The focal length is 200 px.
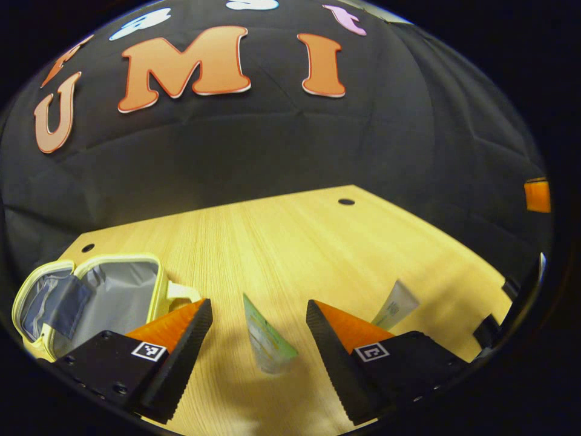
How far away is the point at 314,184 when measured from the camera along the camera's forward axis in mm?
665

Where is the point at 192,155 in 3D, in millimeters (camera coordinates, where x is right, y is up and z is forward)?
(-268, 201, 464)

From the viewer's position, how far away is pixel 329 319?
11.4 centimetres

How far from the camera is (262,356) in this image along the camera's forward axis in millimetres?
180

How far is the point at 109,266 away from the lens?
243 mm

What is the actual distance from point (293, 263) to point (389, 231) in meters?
0.278

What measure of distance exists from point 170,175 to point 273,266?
41.5 centimetres

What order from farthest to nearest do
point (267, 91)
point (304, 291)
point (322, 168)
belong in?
point (322, 168) > point (267, 91) > point (304, 291)

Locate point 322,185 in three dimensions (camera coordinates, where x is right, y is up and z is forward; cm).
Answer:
(11.6, 13.1, 68.0)

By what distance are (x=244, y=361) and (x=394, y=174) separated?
2.959ft

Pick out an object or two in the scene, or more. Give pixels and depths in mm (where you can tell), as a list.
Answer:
- white tube (397, 304)
- green tube (267, 342)
- case (91, 297)
- table (297, 242): 420 mm

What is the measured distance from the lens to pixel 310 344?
20.2 centimetres

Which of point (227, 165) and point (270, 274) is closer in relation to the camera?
point (270, 274)

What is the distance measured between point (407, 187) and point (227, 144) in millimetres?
843

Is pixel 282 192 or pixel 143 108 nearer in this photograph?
pixel 143 108

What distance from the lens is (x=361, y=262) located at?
0.353 meters

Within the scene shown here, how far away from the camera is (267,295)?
28.4 cm

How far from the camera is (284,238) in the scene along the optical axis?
434 mm
